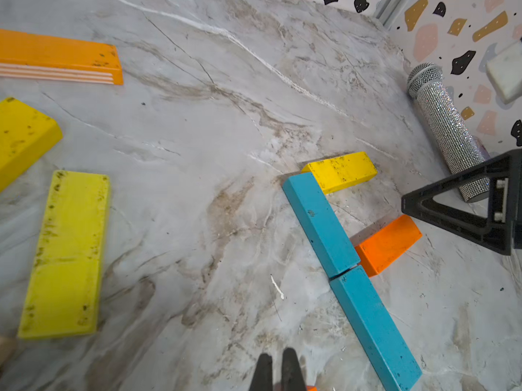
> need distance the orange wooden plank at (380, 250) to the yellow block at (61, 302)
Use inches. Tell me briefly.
The distance is about 9.1 inches.
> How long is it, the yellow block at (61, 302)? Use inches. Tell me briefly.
Best guess, 3.4 inches.
